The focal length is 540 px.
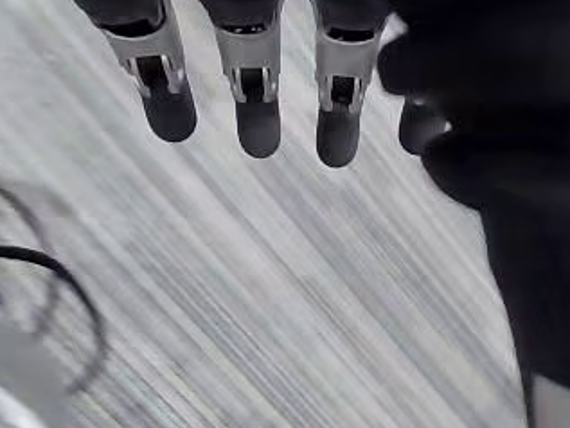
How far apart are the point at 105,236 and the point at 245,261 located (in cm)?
15.3

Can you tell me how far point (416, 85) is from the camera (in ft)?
0.229

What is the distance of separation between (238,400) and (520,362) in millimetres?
555

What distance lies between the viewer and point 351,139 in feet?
0.550

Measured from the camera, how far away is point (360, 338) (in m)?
0.667

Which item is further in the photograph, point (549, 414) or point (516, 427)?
point (516, 427)

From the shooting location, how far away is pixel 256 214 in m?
0.635

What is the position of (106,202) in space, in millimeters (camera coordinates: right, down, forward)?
(-183, -12, 571)

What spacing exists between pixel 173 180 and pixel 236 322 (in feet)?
0.564

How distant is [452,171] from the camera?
0.069m

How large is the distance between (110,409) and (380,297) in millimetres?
335

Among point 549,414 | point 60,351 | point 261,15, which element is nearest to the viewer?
point 549,414

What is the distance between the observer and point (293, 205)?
656mm

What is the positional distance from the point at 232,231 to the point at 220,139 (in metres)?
0.107

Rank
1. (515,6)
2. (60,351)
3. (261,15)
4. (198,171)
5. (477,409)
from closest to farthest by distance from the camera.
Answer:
(515,6) → (261,15) → (60,351) → (198,171) → (477,409)

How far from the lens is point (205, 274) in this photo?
1.973ft

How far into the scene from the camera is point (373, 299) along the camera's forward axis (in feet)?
2.235

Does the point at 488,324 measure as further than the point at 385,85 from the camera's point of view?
Yes

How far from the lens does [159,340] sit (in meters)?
0.572

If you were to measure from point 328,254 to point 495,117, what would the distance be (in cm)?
60.8

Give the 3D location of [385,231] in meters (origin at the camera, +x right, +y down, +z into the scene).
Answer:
(0.132, 0.023, 0.702)

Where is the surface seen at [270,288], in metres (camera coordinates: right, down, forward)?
(-0.016, 0.087, 0.631)

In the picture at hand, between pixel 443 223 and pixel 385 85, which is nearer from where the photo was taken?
pixel 385 85
